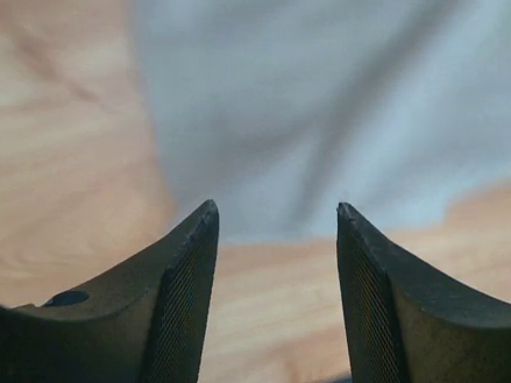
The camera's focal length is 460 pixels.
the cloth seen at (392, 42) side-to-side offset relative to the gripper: Right by 66 millimeters.
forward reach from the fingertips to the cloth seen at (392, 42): 140 millimeters.
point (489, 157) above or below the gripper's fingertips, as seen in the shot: Above.
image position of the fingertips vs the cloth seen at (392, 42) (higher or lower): Lower.
